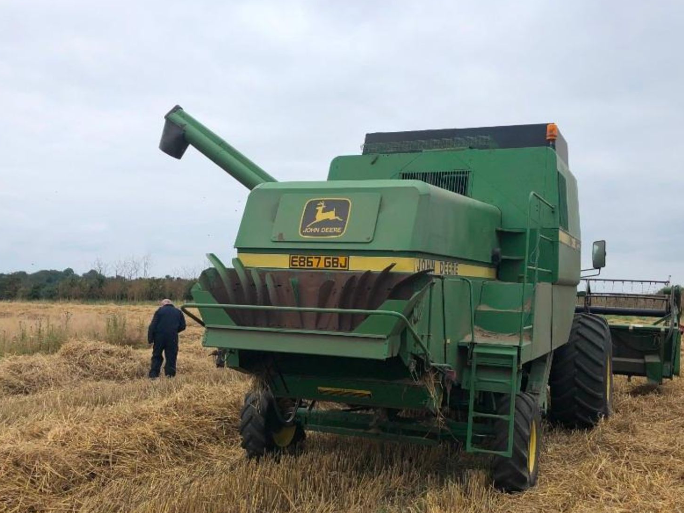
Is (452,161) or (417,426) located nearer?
(417,426)

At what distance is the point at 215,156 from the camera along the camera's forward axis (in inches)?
295

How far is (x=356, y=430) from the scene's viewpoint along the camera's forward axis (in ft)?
16.9

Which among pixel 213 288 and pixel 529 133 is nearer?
pixel 213 288

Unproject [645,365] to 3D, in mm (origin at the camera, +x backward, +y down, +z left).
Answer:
(-9004, 1408, -3945)

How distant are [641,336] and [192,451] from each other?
20.0ft

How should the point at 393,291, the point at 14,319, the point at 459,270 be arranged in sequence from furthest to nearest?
the point at 14,319 → the point at 459,270 → the point at 393,291

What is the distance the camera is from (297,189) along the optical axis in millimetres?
5008

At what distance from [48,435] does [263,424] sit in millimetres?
1715

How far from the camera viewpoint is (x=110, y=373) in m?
11.0

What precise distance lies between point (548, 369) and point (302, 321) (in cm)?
263

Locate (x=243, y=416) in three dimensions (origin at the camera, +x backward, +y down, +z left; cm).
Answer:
(-546, 123, 76)

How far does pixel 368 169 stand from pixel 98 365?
6633 millimetres

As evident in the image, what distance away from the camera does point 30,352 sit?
1235cm

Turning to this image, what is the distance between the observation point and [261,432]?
5.42m

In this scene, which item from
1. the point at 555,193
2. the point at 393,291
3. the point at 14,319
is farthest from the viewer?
the point at 14,319

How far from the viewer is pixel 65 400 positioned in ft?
26.7

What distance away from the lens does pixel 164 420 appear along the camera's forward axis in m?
6.28

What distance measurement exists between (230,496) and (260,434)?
0.90m

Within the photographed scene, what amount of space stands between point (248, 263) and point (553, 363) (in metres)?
3.43

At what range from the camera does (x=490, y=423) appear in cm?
504

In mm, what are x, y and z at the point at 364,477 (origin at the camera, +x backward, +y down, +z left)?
(-4956, 1556, -162)
